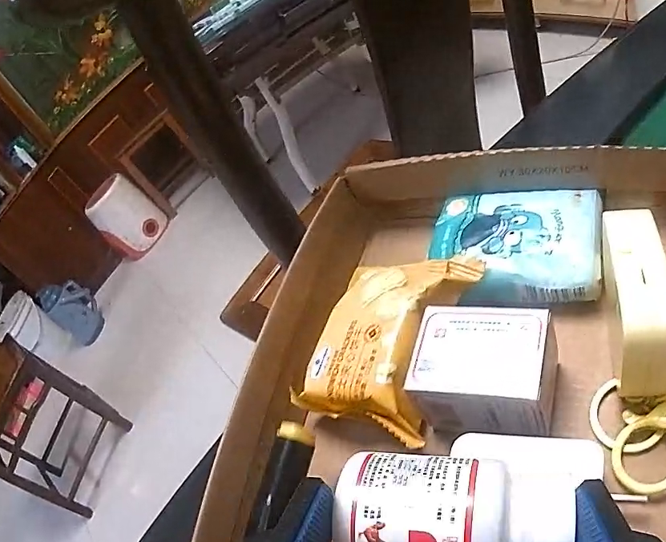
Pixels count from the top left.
Which is at a greater distance from the camera, point (323, 179) or point (565, 252)?
Point (323, 179)

Estimate how far from the lens point (487, 249) is.
7.9 inches

How far off is point (25, 366) from whoever took this picture?
56.6 inches

From point (25, 366), how far is point (290, 341)?
64.1 inches

Now determine: point (445, 535) or point (290, 341), which is farther from the camera?
Point (290, 341)

point (203, 362) further than 30 inches from cam
Answer yes or no.
Yes

